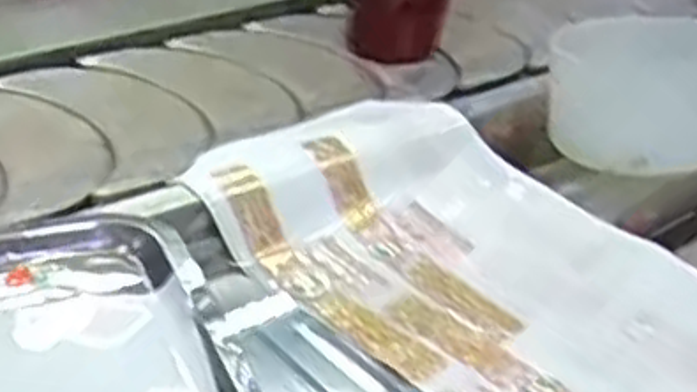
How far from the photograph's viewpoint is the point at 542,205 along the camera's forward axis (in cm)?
69.4

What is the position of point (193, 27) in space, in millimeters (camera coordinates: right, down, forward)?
(-130, -142, 872)

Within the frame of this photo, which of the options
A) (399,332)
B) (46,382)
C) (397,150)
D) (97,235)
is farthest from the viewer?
(397,150)

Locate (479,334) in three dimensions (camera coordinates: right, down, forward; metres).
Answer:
(0.069, 0.075, 0.588)

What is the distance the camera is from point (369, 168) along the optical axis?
0.69m

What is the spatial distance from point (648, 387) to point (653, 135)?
0.27 metres

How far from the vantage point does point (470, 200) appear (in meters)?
0.68

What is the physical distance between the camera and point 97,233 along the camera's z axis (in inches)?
20.95

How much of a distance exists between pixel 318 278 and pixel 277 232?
0.143 ft

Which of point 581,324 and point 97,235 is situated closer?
point 97,235

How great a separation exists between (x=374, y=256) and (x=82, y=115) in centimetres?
23.2

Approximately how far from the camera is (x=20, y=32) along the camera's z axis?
2.651 feet

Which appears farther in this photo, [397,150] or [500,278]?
[397,150]

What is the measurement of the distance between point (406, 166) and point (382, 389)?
193mm

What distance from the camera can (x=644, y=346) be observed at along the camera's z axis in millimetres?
589

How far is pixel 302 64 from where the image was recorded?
2.736ft

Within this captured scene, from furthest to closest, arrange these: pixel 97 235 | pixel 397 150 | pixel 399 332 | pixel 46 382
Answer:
1. pixel 397 150
2. pixel 399 332
3. pixel 97 235
4. pixel 46 382

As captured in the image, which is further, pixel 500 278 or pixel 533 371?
pixel 500 278

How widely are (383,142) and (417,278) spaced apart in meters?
0.12

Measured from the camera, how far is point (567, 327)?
60.3 cm

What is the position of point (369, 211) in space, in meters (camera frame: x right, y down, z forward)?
(0.013, 0.009, 0.680)

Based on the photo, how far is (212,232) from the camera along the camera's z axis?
0.62 metres

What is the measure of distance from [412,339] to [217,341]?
0.15 meters
